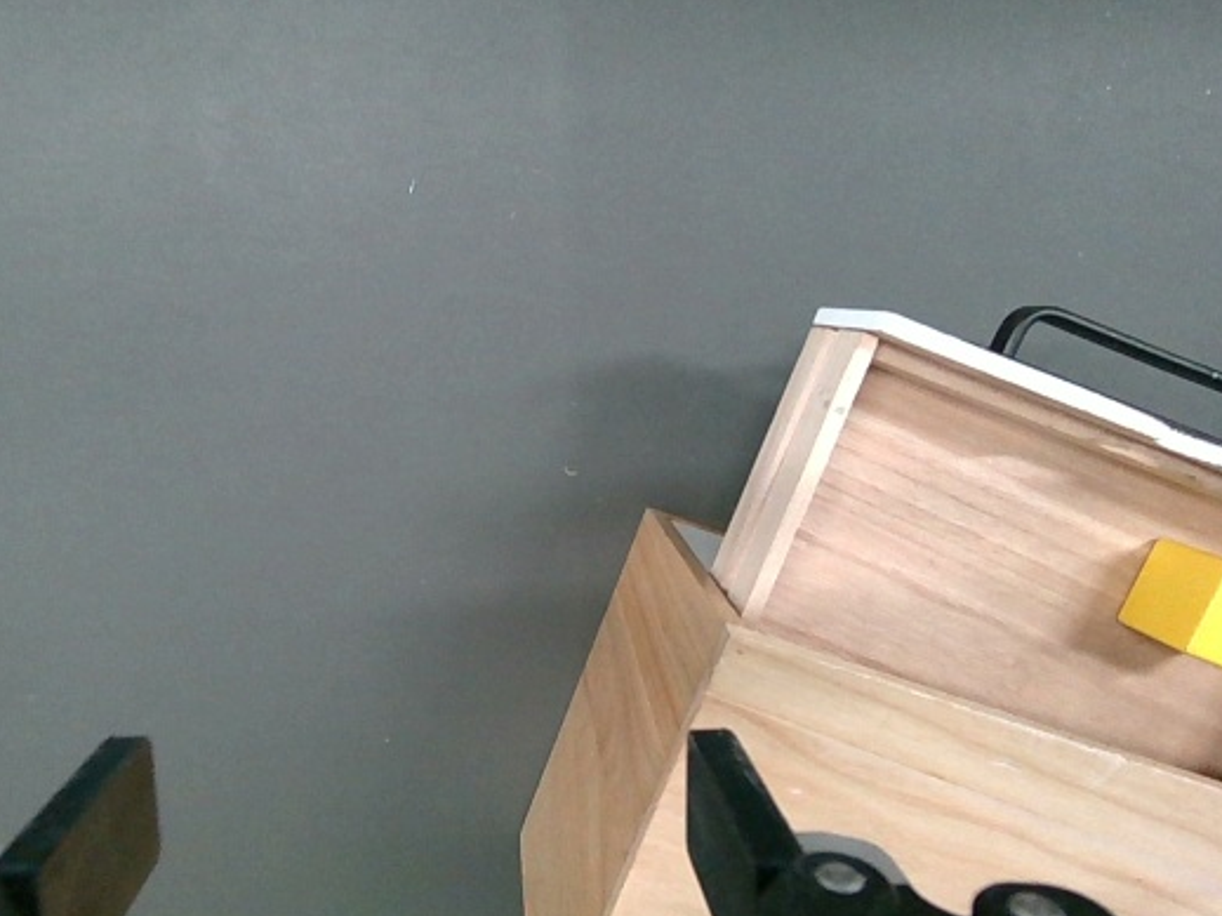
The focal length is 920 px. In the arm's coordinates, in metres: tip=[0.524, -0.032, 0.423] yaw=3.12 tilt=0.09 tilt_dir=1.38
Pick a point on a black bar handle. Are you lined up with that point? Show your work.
Black bar handle: pixel (1037, 314)
Going straight down, the gripper lands at: (477, 428)
Error right in the image ≈ 0.266 m
Error up in the image ≈ 0.074 m
Image right, in the arm's axes = (cos(yaw), sin(yaw)) = (cos(3.12), sin(3.12)) = (-1.000, 0.022)
Image up, in the arm's axes = (-sin(yaw), cos(yaw)) = (-0.022, -1.000)
Move = error right × image right + error up × image up = 0.266 × (-1.000, 0.022) + 0.074 × (-0.022, -1.000) = (-0.268, -0.068) m
New position = tip + move = (0.524, -0.032) + (-0.268, -0.068) = (0.256, -0.100) m
Length of the move = √((-0.268)² + (-0.068)²) = 0.276 m
Lined up (within 0.02 m)? 0.276 ≥ 0.02, so no
